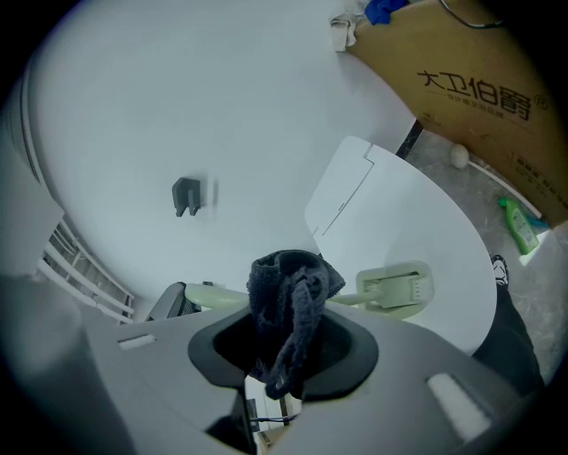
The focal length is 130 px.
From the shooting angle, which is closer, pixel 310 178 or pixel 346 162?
pixel 346 162

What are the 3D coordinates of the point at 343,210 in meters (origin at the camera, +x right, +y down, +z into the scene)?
(0.194, -0.071, 0.421)

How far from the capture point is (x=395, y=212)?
0.846ft

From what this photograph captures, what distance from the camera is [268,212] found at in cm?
76.7

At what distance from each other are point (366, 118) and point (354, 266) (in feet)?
2.079

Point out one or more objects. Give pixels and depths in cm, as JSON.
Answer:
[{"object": "bunched dark cloth", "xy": [289, 290], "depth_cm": 7.8}]

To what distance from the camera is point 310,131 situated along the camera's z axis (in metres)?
0.476

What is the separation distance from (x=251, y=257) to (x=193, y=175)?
0.737 meters

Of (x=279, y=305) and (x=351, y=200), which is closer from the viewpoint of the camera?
(x=279, y=305)

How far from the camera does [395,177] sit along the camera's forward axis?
0.256 metres

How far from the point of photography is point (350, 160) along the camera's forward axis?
0.394 m

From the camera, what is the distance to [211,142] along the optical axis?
44.2cm

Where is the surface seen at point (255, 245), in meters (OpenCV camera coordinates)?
(-0.218, 0.106, 0.967)

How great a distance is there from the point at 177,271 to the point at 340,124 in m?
1.656

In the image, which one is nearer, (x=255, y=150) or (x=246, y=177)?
(x=255, y=150)

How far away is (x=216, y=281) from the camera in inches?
51.24

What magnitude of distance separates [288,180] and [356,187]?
1.152 feet

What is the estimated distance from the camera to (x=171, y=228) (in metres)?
0.715
